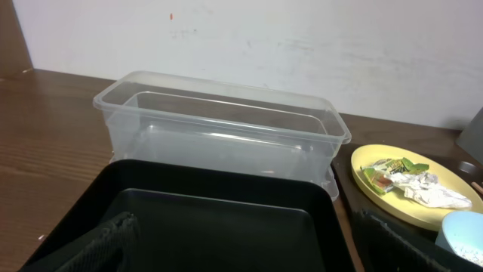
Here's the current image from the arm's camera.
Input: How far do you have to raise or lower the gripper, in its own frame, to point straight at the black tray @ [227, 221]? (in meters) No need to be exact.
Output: Down: 0.15 meters.
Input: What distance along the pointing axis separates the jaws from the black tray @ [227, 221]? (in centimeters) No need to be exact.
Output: Approx. 15 centimeters.
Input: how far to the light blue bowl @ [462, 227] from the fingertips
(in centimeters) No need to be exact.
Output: Approx. 33 centimeters.
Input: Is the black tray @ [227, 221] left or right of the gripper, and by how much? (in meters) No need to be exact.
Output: Left: 0.02 meters.
